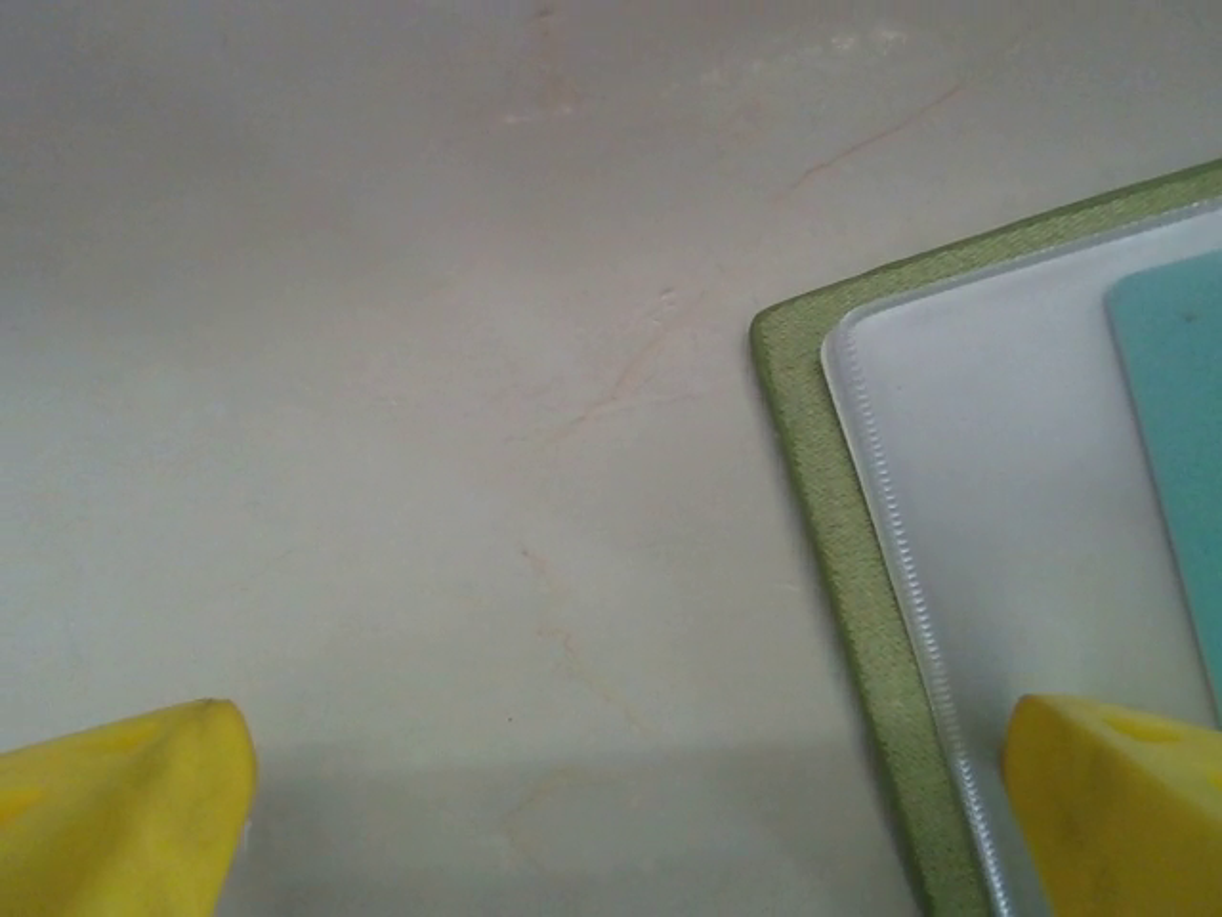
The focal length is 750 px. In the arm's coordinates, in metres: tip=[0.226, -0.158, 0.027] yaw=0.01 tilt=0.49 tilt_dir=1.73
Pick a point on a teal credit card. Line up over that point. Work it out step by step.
Teal credit card: at (1165, 310)
Going straight down, the gripper lands at: (632, 705)
Error right in the image ≈ 0.073 m
Error up in the image ≈ 0.052 m
Image right, in the arm's axes = (cos(yaw), sin(yaw)) = (cos(0.01), sin(0.01)) = (1.000, 0.010)
Image up, in the arm's axes = (-sin(yaw), cos(yaw)) = (-0.010, 1.000)
Move = error right × image right + error up × image up = 0.073 × (1.000, 0.010) + 0.052 × (-0.010, 1.000) = (0.072, 0.053) m
New position = tip + move = (0.226, -0.158) + (0.072, 0.053) = (0.298, -0.105) m
Length of the move = √(0.072² + 0.053²) = 0.089 m
Already lined up (within 0.02 m)? 0.089 ≥ 0.02, so no
